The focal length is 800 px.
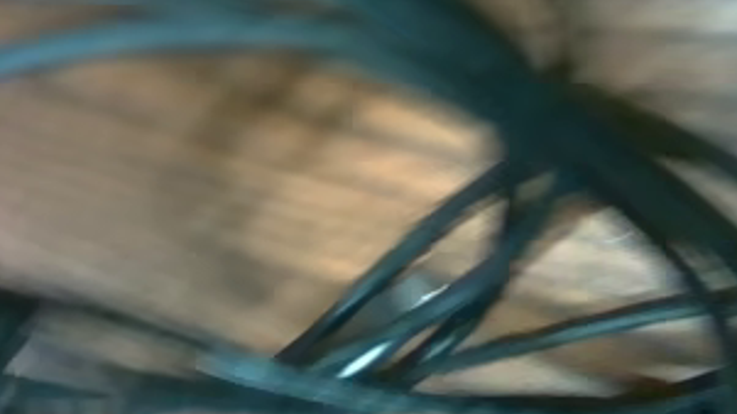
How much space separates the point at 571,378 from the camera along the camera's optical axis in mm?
133

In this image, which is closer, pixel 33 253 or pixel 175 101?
pixel 175 101

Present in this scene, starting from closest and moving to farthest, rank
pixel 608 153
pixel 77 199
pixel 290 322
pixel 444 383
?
1. pixel 608 153
2. pixel 444 383
3. pixel 290 322
4. pixel 77 199

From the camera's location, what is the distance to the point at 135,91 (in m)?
0.186

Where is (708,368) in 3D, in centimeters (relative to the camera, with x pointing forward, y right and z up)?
(11.9, 5.4, -2.6)

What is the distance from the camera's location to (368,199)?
15.3 centimetres

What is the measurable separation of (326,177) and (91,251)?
7.1 cm

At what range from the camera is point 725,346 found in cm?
11.6

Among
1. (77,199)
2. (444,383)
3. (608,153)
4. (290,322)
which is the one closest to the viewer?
(608,153)

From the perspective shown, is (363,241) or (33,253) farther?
(33,253)

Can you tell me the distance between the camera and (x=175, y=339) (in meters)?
0.187

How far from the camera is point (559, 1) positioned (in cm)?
12.7

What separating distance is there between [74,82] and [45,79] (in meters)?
0.010

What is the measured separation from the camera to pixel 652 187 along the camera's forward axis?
0.117 meters

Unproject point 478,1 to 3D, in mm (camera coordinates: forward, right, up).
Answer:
(136, 19, 35)

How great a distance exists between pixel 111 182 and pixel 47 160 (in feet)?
0.073

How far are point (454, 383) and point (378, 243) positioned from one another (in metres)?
0.030

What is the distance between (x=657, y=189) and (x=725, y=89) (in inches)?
0.73

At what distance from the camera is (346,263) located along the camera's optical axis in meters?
0.157

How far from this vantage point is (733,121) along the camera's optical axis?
0.113 m

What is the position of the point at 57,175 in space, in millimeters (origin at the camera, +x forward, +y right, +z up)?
(204, -72, 8)

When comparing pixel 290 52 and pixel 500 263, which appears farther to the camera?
pixel 290 52

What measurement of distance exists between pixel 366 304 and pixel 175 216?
5.3cm
